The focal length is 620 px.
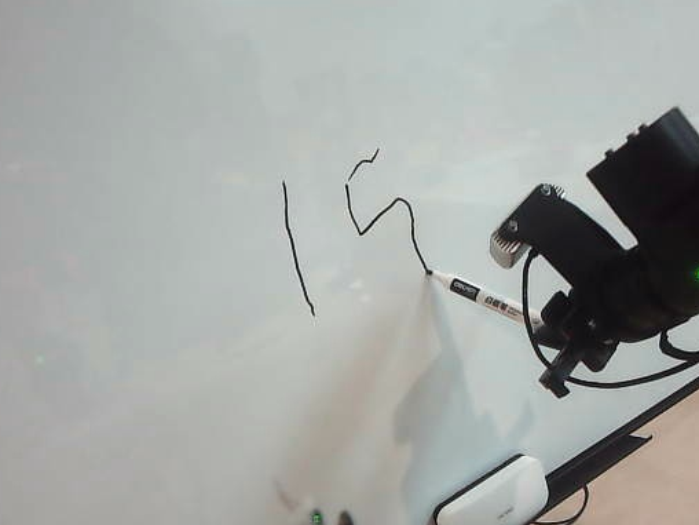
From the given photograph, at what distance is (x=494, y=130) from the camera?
1.965 feet

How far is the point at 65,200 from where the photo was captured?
45.8 centimetres

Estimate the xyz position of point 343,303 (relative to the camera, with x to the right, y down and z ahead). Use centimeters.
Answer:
(-0.5, 3.7, 55.6)

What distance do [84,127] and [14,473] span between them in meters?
0.25

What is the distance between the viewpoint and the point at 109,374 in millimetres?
484

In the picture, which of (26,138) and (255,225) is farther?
(255,225)

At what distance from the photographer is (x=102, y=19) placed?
45.3cm

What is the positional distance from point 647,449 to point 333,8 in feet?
5.27

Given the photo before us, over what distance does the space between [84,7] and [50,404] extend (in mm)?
281

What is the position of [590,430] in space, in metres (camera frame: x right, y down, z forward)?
(0.281, 0.195, 0.707)

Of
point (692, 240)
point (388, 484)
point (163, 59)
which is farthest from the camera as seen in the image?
point (388, 484)

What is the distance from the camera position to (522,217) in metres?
0.44

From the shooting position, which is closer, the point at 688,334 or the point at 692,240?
the point at 692,240

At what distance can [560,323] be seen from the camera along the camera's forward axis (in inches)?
17.21

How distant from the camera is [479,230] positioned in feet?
1.99

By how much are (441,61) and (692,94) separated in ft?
1.12

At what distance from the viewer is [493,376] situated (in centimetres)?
63.7
